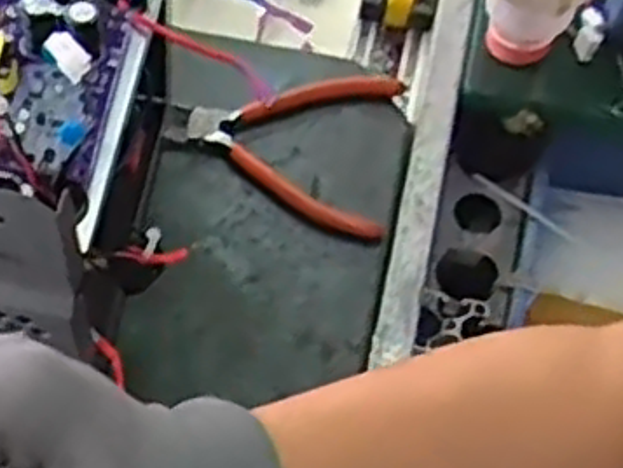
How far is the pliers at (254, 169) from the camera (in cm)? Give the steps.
Opposite edges: (175, 107), (384, 236)
Physical size across the line of sight: about 14.5 cm
Apparent size = sqrt((384 - 175)^2 + (236 - 107)^2) = 246 px
Focal length: about 1050 px
Distance = focal length * physical size / apparent size = 1050 * 14.5 / 246 = 61.9 cm
